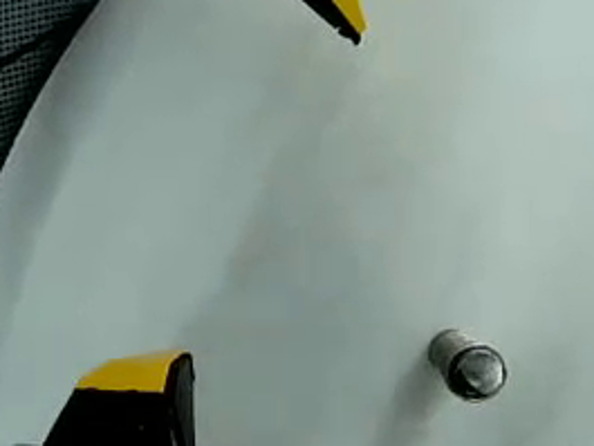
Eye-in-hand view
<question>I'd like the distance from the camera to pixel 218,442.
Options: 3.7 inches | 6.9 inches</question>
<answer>6.9 inches</answer>
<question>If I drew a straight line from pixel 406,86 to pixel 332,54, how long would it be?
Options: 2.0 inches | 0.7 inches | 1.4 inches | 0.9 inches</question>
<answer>1.4 inches</answer>
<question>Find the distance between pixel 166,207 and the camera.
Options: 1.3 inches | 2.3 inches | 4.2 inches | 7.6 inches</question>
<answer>7.6 inches</answer>
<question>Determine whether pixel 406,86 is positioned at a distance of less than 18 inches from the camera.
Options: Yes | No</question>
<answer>Yes</answer>
